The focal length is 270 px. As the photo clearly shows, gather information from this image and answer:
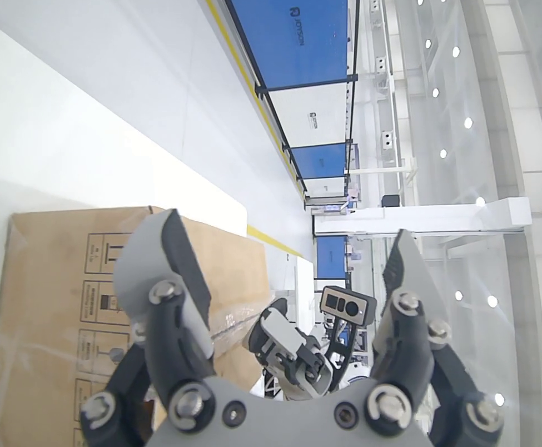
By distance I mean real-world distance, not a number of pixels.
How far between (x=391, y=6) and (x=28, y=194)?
8395 millimetres

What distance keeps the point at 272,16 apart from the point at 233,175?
1356 millimetres

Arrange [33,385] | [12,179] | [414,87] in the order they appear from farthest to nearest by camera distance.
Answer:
1. [414,87]
2. [12,179]
3. [33,385]

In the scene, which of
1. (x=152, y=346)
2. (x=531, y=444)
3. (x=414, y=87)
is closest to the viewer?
(x=152, y=346)

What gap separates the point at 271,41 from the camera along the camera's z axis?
2.397m

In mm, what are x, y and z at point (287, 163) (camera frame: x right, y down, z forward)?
(292, -1036, 4585)

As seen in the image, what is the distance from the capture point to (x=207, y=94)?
197.9 cm

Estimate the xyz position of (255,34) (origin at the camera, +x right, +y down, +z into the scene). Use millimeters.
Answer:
(-145, -1682, 2346)

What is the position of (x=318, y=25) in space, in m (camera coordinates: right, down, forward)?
(0.390, -1.672, 2.187)

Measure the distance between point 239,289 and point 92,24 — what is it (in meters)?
1.295

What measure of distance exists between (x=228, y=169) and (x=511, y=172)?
449.9cm

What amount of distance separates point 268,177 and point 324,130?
104.2cm

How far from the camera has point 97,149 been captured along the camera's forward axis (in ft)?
1.156

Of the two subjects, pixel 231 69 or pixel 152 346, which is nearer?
pixel 152 346

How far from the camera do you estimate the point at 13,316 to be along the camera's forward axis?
9.26 inches

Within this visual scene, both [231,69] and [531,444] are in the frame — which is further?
[531,444]

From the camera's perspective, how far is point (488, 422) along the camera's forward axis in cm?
5.8

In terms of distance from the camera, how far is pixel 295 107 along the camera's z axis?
3228 mm

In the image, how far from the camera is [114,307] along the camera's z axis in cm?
20.9

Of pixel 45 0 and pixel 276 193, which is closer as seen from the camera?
pixel 45 0

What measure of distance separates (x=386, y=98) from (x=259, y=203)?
4.800m

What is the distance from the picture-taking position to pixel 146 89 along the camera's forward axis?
53.54 inches

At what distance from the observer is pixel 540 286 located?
3391 mm
